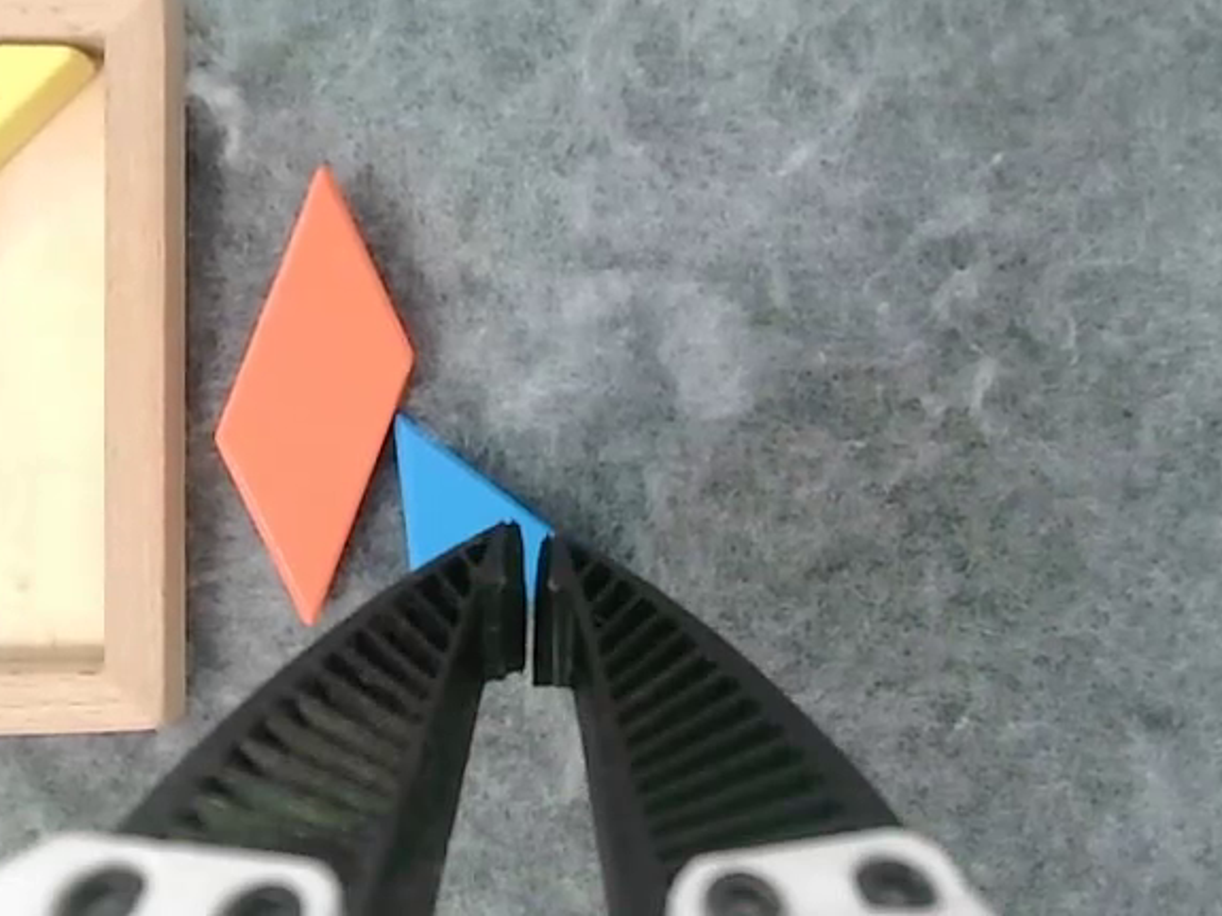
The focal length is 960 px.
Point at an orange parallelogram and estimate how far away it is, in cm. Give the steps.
Pixel: (313, 389)
Opposite edges: (238, 367), (389, 424)
Apparent size = √((389 - 238)² + (424 - 367)²) = 161 px
Real size ≈ 2.6 cm
Distance from the camera = focal length × real size / apparent size = 960 × 2.6 / 161 = 15.5 cm
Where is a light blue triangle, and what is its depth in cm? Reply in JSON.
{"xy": [451, 502], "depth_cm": 16.0}
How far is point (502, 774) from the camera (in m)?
0.166
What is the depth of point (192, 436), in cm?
16.4
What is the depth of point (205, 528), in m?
0.164
